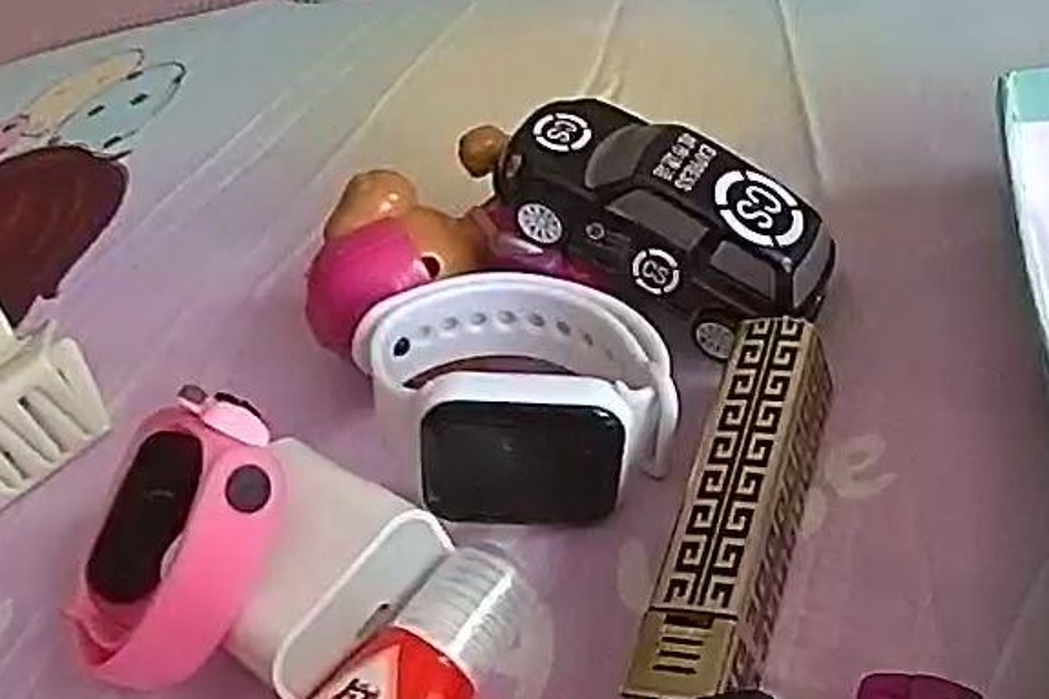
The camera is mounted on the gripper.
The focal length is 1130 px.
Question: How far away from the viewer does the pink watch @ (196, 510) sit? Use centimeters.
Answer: 17.9 cm

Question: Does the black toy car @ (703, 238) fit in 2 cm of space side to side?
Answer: no

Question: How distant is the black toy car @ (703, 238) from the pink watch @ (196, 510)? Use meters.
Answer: 0.107 m

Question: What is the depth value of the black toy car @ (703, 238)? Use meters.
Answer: 0.212 m

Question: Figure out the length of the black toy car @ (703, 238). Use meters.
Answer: 0.071 m

